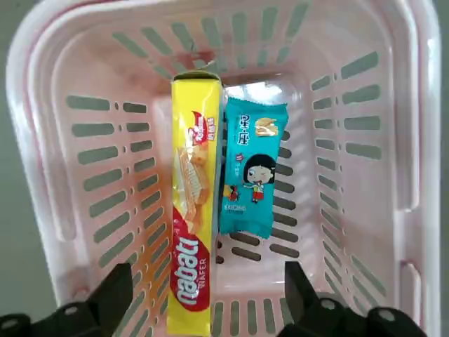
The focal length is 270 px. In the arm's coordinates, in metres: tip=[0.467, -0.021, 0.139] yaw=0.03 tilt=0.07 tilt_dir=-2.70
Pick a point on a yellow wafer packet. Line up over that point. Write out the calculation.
Yellow wafer packet: pixel (191, 232)
Spot straight below the gripper: (220, 225)
Offset right in the picture ≈ -0.018 m
Offset up in the picture ≈ 0.006 m (as if seen from straight overhead; perspective puts the point's pixel below the landing spot)
Picture right, in the arm's axes = (cos(yaw), sin(yaw)) = (cos(0.03), sin(0.03)) = (1.000, 0.030)
Picture up, in the arm's axes = (-sin(yaw), cos(yaw)) = (-0.030, 1.000)
Move = offset right × picture right + offset up × picture up = -0.018 × (1.000, 0.030) + 0.006 × (-0.030, 1.000) = (-0.018, 0.005) m
Target = tip + move = (0.467, -0.021) + (-0.018, 0.005) = (0.449, -0.016) m
Length of the move = √((-0.018)² + 0.005²) = 0.019 m
Lined up before moving (within 0.02 m)? 0.019 < 0.02, so yes
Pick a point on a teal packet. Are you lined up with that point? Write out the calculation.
Teal packet: pixel (249, 180)
Spot straight below the gripper: (220, 225)
Offset right in the picture ≈ 0.024 m
Offset up in the picture ≈ 0.032 m
Picture right, in the arm's axes = (cos(yaw), sin(yaw)) = (cos(0.03), sin(0.03)) = (1.000, 0.030)
Picture up, in the arm's axes = (-sin(yaw), cos(yaw)) = (-0.030, 1.000)
Move = offset right × picture right + offset up × picture up = 0.024 × (1.000, 0.030) + 0.032 × (-0.030, 1.000) = (0.023, 0.033) m
Target = tip + move = (0.467, -0.021) + (0.023, 0.033) = (0.490, 0.012) m
Length of the move = √(0.023² + 0.033²) = 0.040 m
Lined up (within 0.02 m)? 0.040 ≥ 0.02, so no
